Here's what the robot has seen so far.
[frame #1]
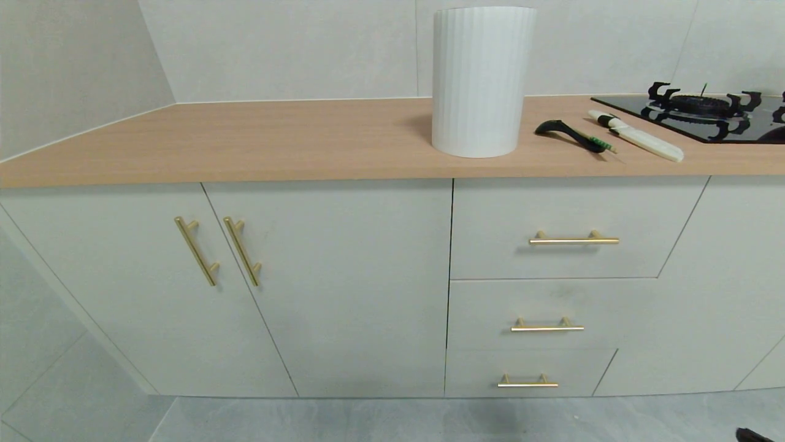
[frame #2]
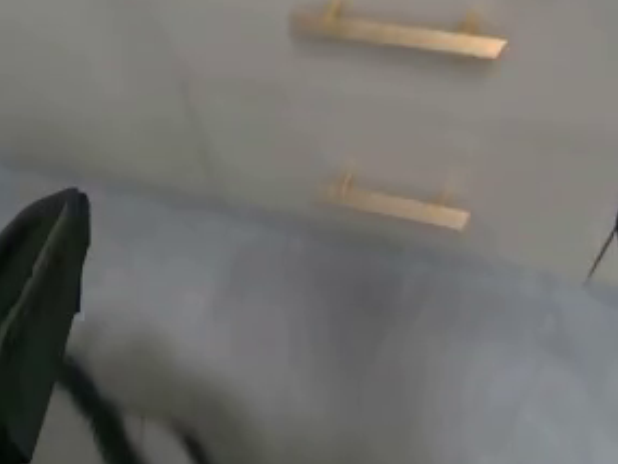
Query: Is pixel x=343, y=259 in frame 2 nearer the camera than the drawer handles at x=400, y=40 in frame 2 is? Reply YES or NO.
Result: NO
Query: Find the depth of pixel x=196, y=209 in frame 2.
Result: Pixel x=196, y=209 in frame 2 has a depth from the camera of 0.884 m.
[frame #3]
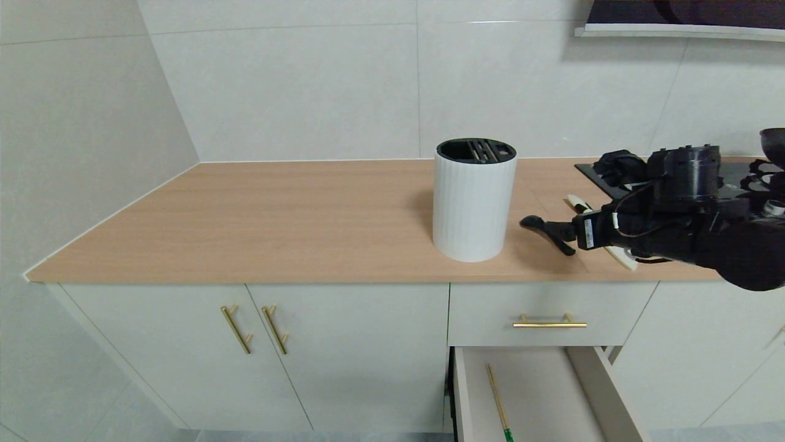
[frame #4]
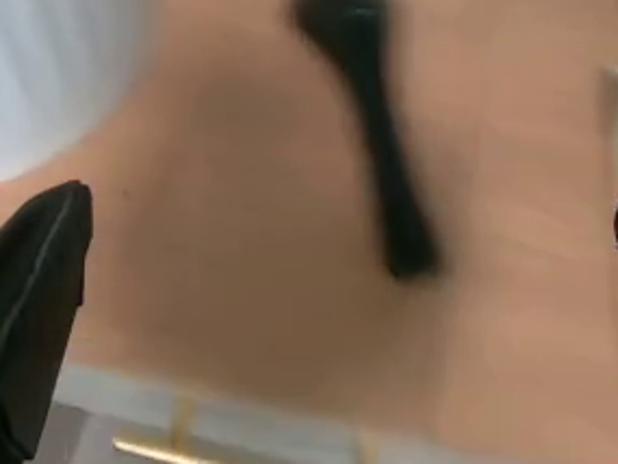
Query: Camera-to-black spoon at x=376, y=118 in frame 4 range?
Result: The distance between the camera and the black spoon at x=376, y=118 in frame 4 comes out to 0.272 m.
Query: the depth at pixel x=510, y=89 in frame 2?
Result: The range from the camera to pixel x=510, y=89 in frame 2 is 0.561 m.
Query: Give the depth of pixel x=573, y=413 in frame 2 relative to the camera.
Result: The z-distance from the camera to pixel x=573, y=413 in frame 2 is 0.744 m.
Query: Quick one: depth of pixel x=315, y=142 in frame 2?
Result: Pixel x=315, y=142 in frame 2 has a depth from the camera of 0.705 m.
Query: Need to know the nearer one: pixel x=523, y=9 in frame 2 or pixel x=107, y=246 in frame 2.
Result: Comparing how far pixel x=523, y=9 in frame 2 and pixel x=107, y=246 in frame 2 are from the camera, the nearer is pixel x=523, y=9 in frame 2.
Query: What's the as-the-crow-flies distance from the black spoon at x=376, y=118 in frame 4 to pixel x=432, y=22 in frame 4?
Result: As the crow flies, the black spoon at x=376, y=118 in frame 4 to pixel x=432, y=22 in frame 4 is 0.081 m.
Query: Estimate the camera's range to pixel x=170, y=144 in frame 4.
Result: The estimated depth of pixel x=170, y=144 in frame 4 from the camera is 0.276 m.
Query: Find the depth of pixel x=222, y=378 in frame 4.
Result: From the look of it, pixel x=222, y=378 in frame 4 is 0.239 m from the camera.
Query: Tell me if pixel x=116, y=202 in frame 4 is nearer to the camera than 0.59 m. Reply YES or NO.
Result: YES
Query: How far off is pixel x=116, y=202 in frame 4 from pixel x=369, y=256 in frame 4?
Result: Taking depth into account, pixel x=369, y=256 in frame 4 and pixel x=116, y=202 in frame 4 are 0.096 m apart.
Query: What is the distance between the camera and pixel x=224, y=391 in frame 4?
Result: The range from the camera to pixel x=224, y=391 in frame 4 is 0.238 m.
